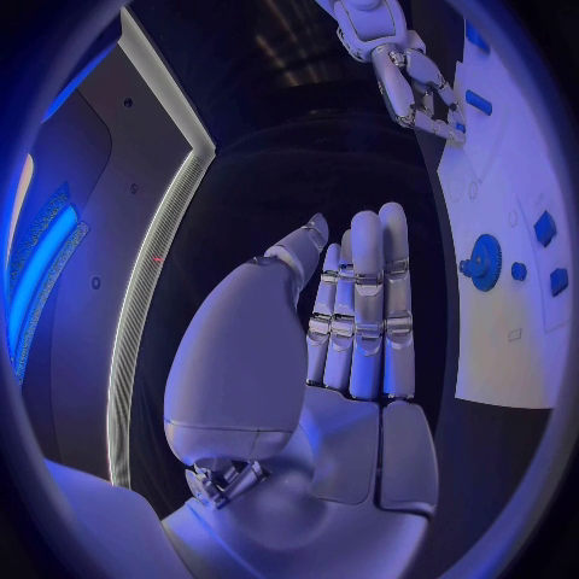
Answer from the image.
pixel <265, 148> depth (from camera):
103.3 cm
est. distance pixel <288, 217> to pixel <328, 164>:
28.6 cm
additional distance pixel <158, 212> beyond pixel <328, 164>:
63.1 cm
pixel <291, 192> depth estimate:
75.2 cm
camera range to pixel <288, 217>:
71.2 cm
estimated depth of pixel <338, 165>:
64.6 cm
